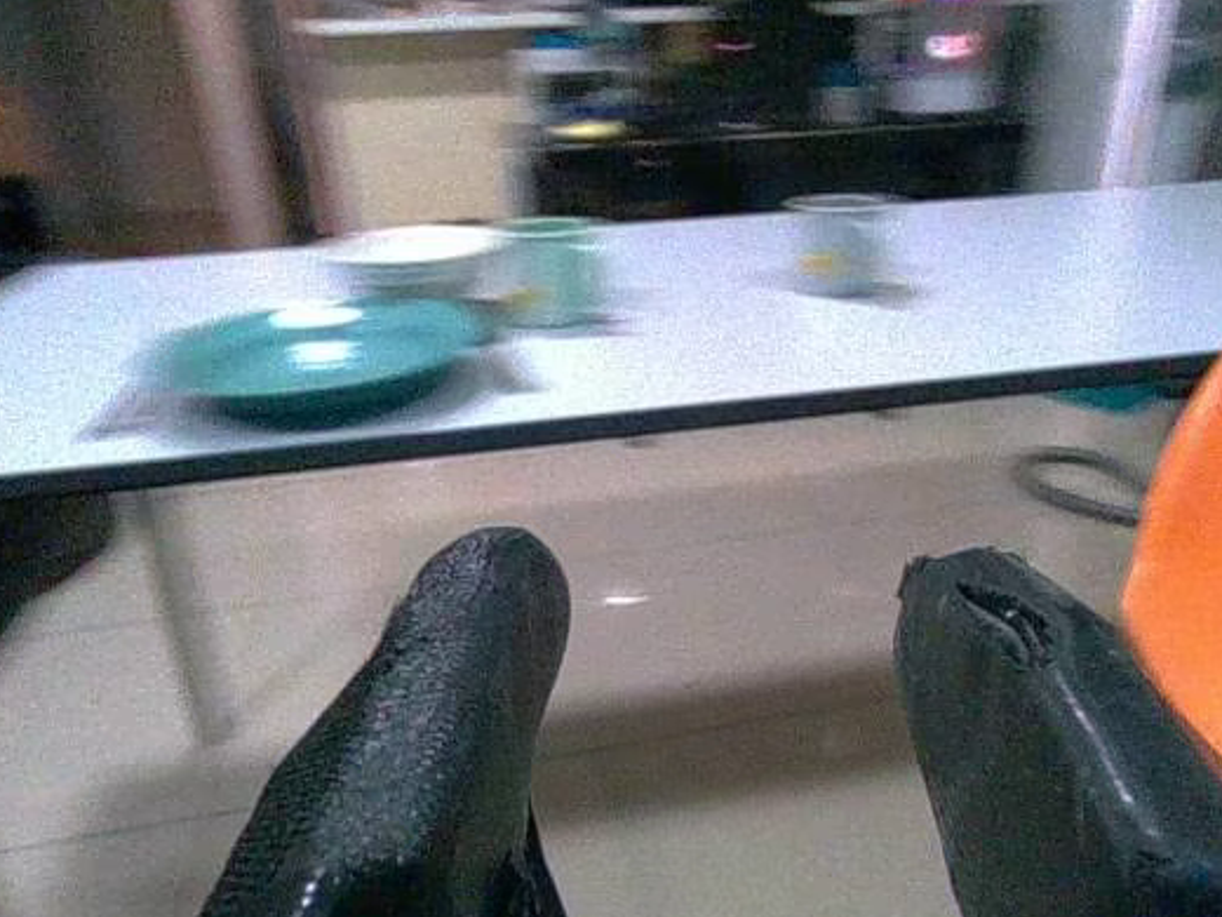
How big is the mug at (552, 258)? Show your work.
Real size ≈ 9.3 cm
Endpoints: (551, 217), (554, 325)
Apparent size = sqrt((554 - 551)^2 + (325 - 217)^2) = 108 px
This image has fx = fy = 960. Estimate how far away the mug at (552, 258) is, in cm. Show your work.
Depth = focal length * real size / apparent size = 960 * 9.3 / 108 = 82.7 cm
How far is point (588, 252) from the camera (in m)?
0.764
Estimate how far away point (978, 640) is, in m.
0.078
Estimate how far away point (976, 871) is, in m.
0.077
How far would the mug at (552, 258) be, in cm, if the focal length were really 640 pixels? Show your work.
Depth = focal length * real size / apparent size = 640 * 9.3 / 108 = 55.1 cm
